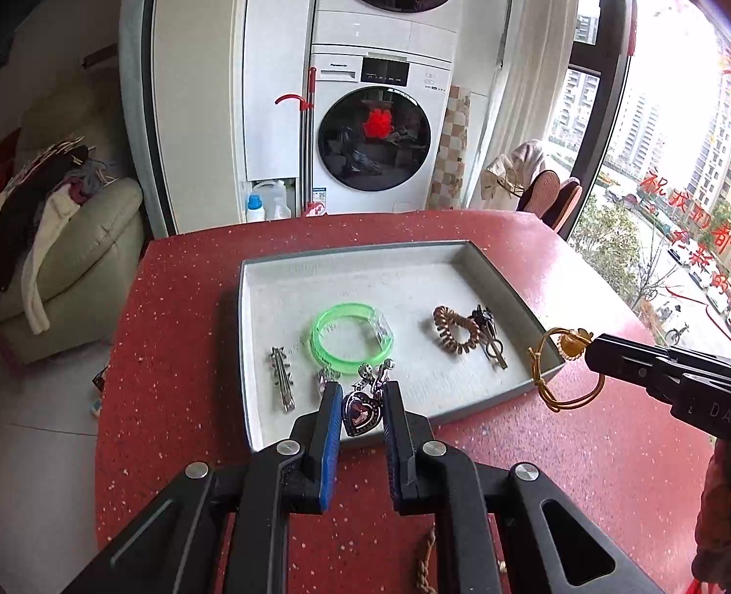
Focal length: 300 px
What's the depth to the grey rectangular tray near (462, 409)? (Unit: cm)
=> 20.9 centimetres.
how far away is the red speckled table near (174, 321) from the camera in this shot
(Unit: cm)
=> 28.3 centimetres.
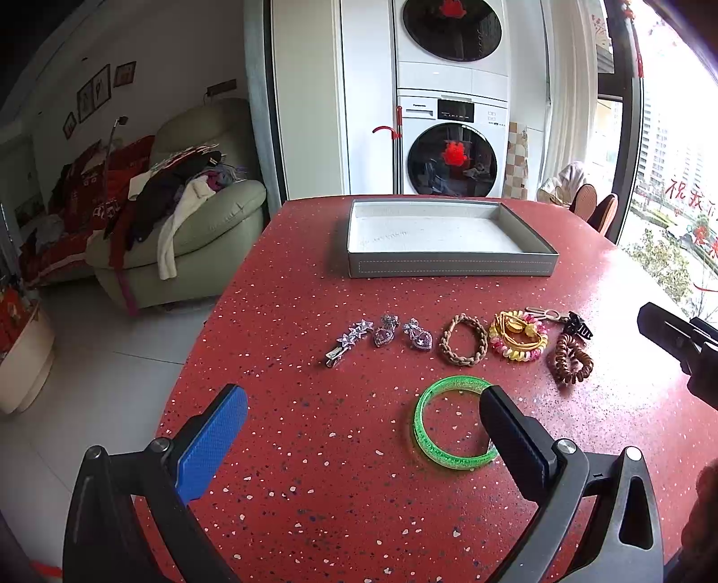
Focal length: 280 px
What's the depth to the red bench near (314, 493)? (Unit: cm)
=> 14.9 centimetres.
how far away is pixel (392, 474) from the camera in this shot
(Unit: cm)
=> 15.9 centimetres.
